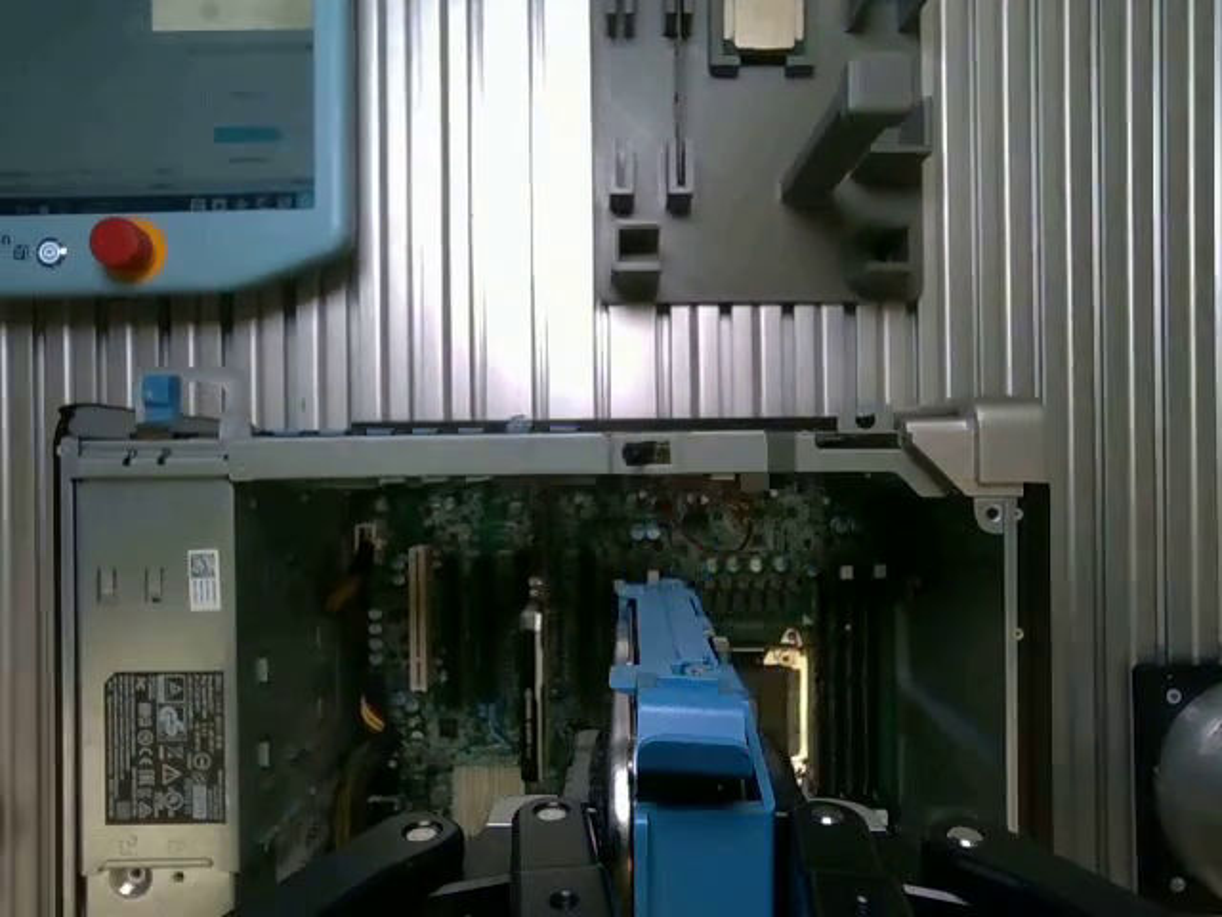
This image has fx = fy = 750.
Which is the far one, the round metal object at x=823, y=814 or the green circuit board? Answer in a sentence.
Comparing how far the round metal object at x=823, y=814 and the green circuit board are from the camera, the farther is the green circuit board.
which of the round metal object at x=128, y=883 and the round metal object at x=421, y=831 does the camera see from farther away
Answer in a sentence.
Of the round metal object at x=128, y=883 and the round metal object at x=421, y=831, the more distant from the viewpoint is the round metal object at x=128, y=883.
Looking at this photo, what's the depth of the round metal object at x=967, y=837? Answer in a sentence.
In this image, the depth of the round metal object at x=967, y=837 is roughly 9.5 cm.
